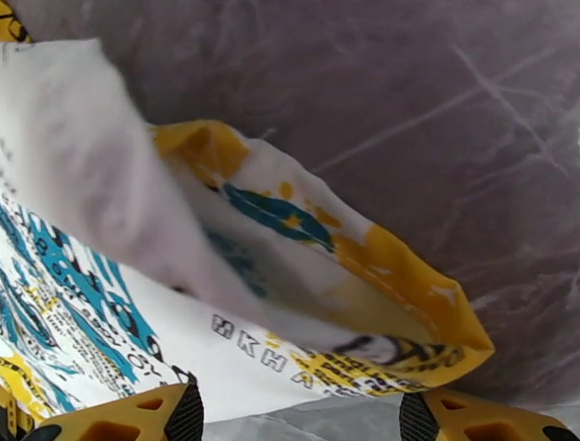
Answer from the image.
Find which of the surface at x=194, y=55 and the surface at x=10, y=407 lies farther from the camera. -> The surface at x=10, y=407.
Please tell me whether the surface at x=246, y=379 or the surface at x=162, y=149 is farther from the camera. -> The surface at x=246, y=379.
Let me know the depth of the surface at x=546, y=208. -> About 59 mm.
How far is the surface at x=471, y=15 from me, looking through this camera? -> About 49 mm.
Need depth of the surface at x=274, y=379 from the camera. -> About 101 mm.
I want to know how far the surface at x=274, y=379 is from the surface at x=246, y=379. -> About 11 mm.
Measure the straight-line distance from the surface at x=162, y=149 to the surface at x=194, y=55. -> About 19 mm.
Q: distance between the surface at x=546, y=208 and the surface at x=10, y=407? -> About 470 mm.
